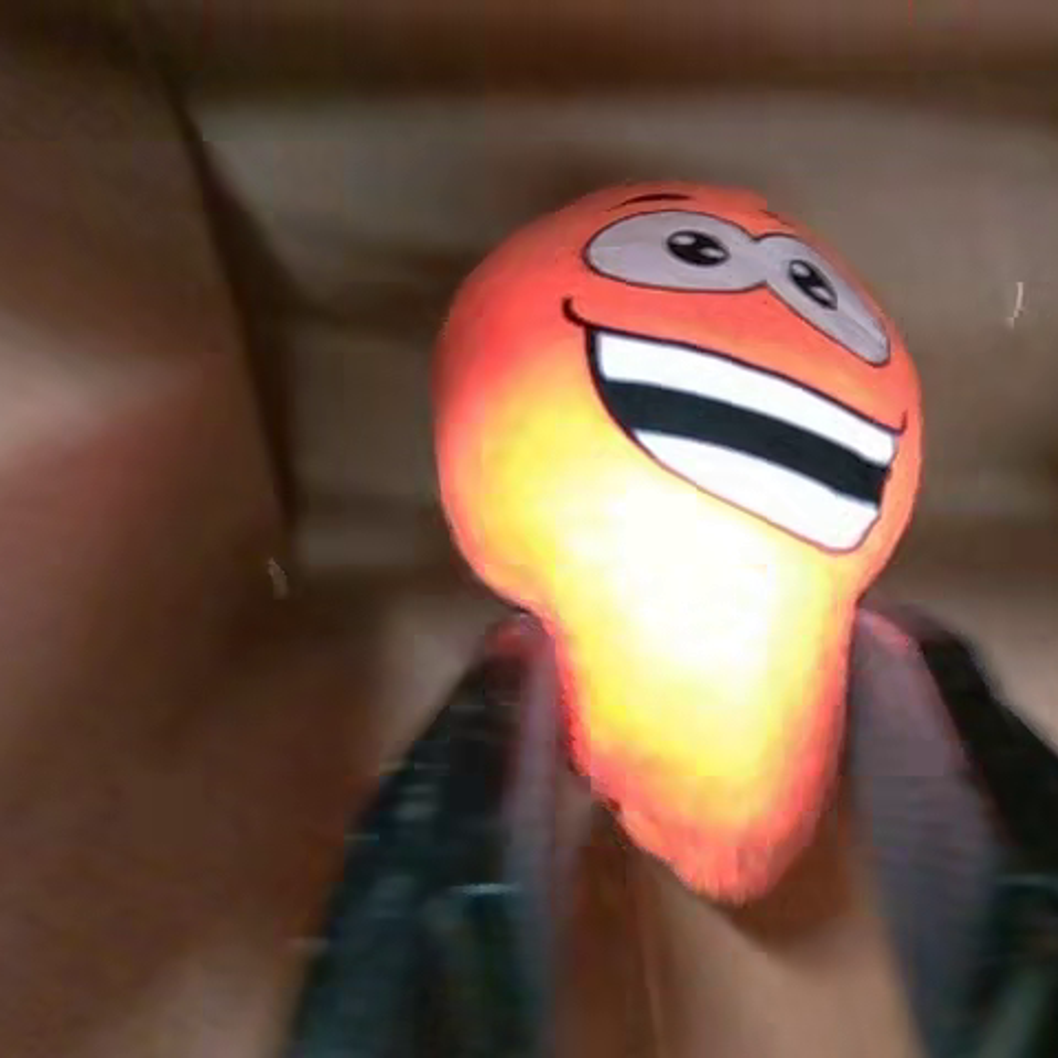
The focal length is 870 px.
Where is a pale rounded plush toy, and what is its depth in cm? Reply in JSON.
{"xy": [677, 397], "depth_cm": 8.6}
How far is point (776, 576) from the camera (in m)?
0.085
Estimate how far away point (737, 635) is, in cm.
8.4
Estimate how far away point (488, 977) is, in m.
0.065
